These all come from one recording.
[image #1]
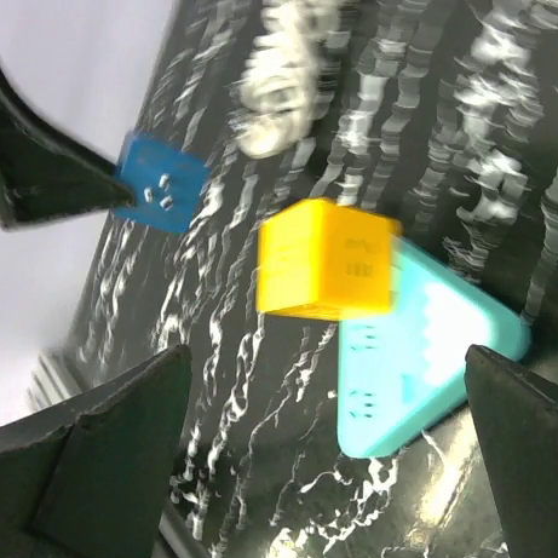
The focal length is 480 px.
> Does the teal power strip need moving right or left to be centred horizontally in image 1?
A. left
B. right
A
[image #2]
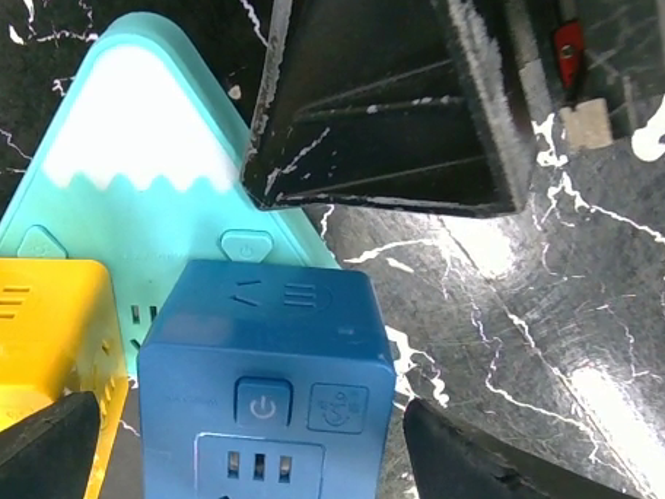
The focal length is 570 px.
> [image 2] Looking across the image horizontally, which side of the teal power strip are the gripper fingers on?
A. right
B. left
A
